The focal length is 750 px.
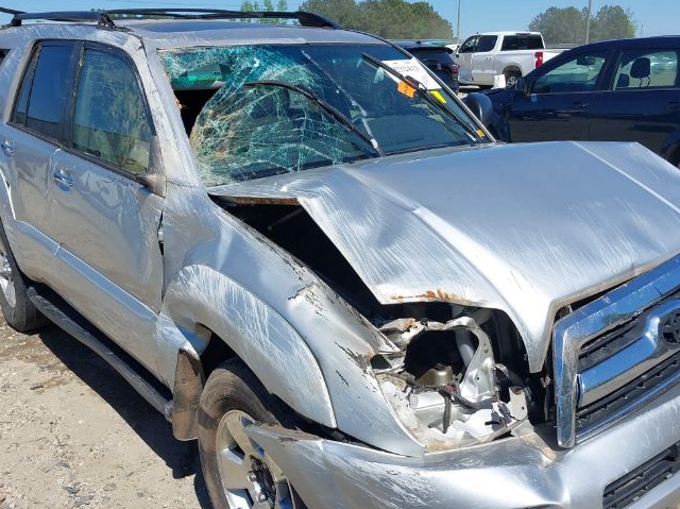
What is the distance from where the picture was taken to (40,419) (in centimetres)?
397

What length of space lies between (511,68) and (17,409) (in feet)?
63.5

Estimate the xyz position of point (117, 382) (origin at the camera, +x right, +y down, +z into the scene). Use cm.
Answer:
(-132, 76, 441)

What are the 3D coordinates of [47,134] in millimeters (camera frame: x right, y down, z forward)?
(-1552, -636, 3976)

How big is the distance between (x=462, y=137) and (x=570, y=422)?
2.00 metres

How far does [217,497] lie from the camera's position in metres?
2.81

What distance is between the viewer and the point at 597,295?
230cm

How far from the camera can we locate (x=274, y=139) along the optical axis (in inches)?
126

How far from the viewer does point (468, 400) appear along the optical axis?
213 cm

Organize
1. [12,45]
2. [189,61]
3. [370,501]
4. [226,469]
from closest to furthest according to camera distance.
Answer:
[370,501] < [226,469] < [189,61] < [12,45]

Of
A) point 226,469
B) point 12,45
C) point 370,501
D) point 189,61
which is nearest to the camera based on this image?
point 370,501

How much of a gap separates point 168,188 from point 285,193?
0.66 metres

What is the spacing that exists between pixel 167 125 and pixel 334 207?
1031 millimetres

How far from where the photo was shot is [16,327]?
4.98 meters

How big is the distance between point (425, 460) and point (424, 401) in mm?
210

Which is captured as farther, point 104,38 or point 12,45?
point 12,45

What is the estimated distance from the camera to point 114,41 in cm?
344

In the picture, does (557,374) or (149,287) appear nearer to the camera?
(557,374)

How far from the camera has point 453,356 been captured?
2.29 meters

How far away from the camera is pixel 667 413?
2.17m

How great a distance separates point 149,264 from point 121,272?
30cm

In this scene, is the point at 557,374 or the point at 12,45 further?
the point at 12,45

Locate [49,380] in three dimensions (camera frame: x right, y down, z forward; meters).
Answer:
(-1.72, 0.75, 4.41)
